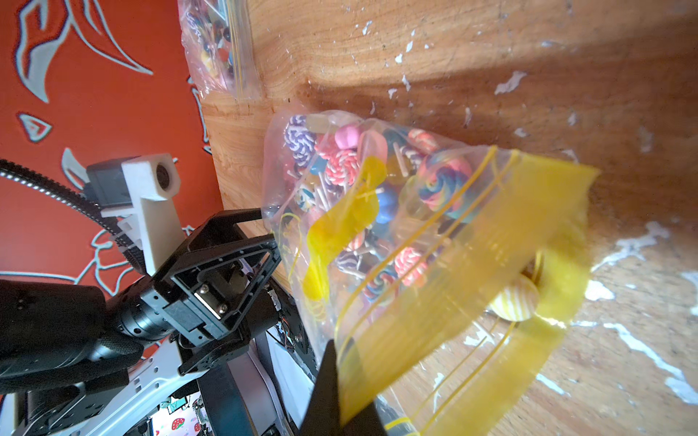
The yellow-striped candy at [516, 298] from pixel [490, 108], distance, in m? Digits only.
0.080
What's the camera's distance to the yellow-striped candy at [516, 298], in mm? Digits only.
103
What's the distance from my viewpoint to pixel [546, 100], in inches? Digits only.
3.9
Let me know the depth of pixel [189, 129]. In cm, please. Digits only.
56.4
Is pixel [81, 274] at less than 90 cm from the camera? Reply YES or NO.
YES
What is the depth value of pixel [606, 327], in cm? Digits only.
10.1
